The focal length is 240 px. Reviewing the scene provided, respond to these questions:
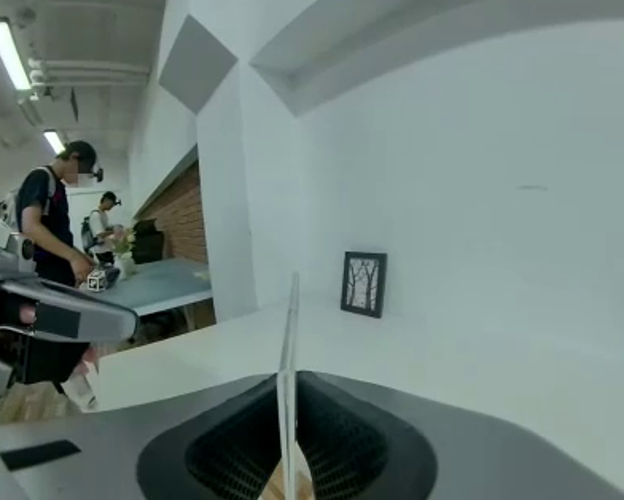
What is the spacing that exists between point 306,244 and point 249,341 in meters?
0.36

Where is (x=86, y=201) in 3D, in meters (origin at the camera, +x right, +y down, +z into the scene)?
(-3.975, -0.894, 3.233)

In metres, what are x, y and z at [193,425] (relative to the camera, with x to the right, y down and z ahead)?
(-0.031, 0.047, 0.051)

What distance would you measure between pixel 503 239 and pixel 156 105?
98.71 inches

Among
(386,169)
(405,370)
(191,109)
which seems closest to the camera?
(405,370)

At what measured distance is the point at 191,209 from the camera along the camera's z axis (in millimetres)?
1636

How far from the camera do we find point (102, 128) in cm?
283.6

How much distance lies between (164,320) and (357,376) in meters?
2.42

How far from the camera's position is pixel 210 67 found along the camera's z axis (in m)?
0.62

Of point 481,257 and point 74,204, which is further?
point 74,204

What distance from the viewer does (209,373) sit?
359 millimetres

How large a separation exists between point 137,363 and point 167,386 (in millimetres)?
110

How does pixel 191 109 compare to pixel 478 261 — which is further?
pixel 191 109

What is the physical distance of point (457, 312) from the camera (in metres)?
0.45

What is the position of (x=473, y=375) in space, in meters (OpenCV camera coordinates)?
(0.252, 0.190, 0.310)

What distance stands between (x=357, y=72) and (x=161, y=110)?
1.81 meters

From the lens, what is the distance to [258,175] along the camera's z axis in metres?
0.63

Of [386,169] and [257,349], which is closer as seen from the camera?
[257,349]

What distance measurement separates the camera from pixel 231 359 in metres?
0.41

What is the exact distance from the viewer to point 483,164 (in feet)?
1.24

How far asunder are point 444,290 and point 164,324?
2487mm

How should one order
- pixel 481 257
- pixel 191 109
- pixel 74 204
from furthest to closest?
pixel 74 204, pixel 191 109, pixel 481 257

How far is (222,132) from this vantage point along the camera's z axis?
0.69m
